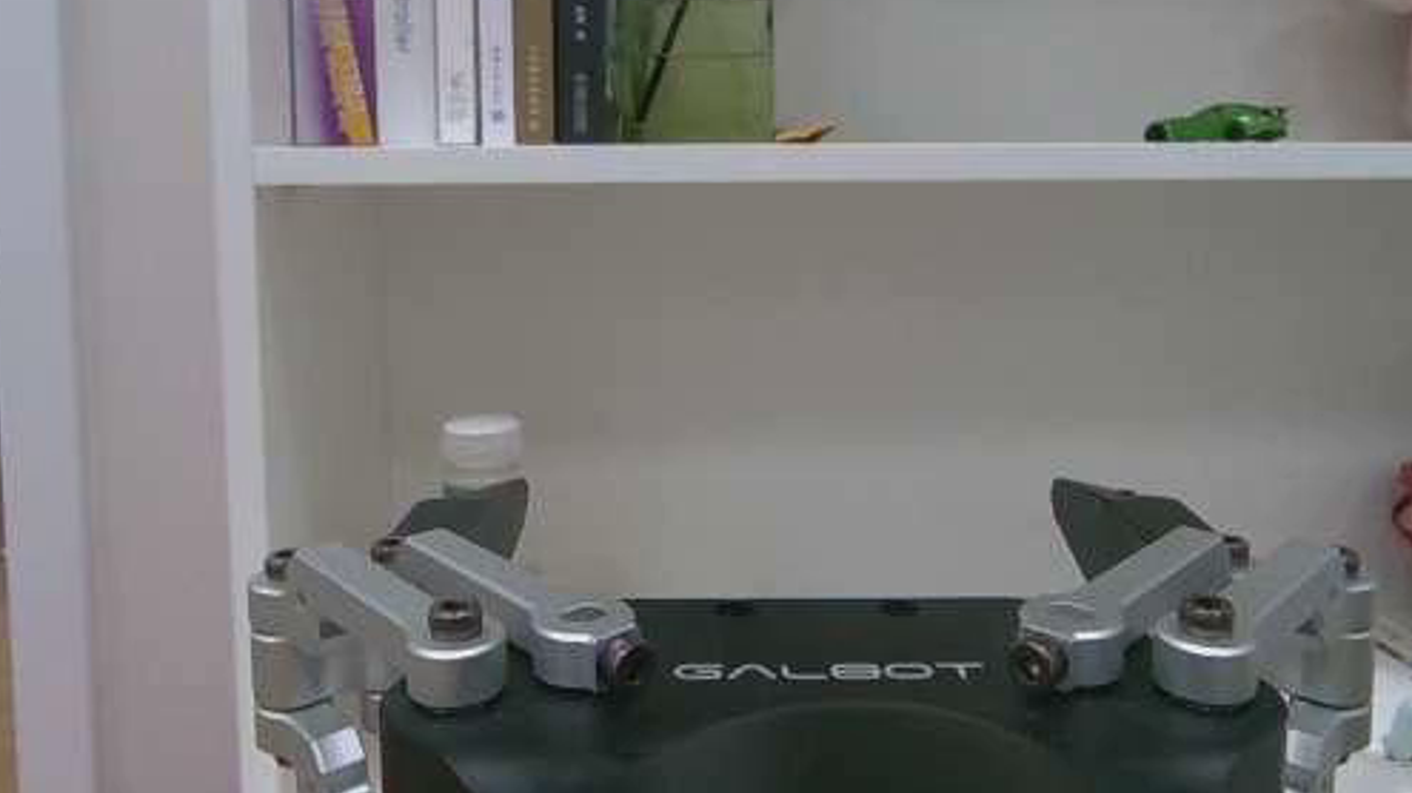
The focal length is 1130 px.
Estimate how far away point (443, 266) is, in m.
0.78
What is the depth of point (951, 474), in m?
0.81
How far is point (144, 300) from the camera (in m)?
0.77
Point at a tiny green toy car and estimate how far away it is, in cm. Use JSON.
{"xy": [1222, 121], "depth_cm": 65.7}
